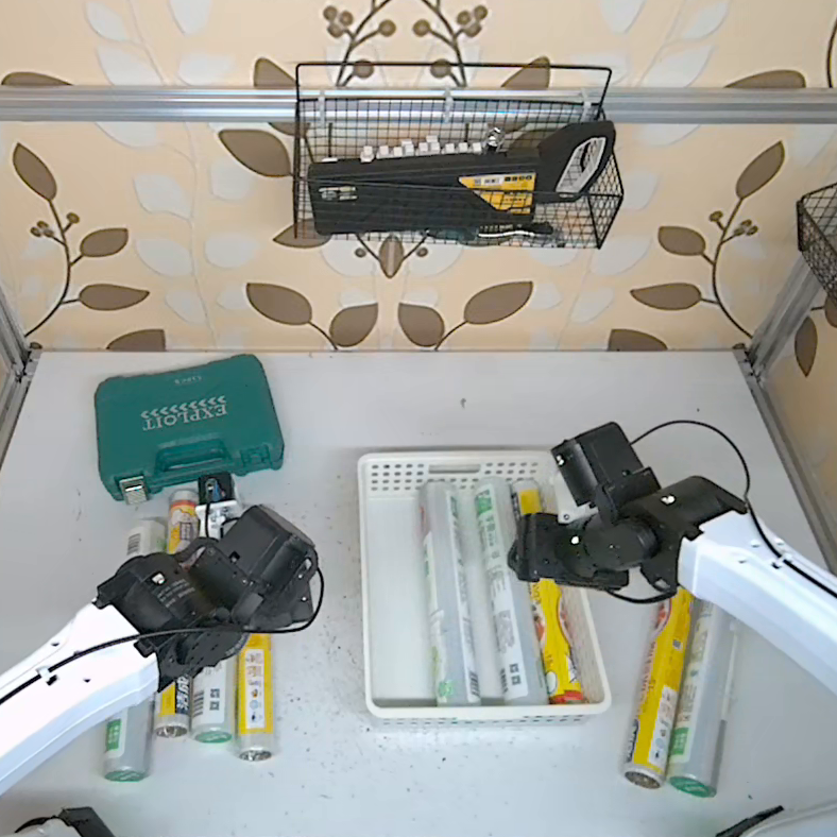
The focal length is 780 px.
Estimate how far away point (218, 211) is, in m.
1.058
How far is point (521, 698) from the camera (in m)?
0.850
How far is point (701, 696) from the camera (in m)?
0.842
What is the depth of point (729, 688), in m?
0.853
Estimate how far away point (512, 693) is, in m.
0.851
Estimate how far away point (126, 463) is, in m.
1.035
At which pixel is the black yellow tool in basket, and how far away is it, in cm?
(504, 185), 82.9 cm
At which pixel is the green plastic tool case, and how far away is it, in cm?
(140, 419), 108.4 cm
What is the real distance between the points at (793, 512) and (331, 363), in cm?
68.5
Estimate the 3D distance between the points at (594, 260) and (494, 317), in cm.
16.6
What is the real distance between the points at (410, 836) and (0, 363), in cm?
92.2
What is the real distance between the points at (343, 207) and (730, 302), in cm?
68.0
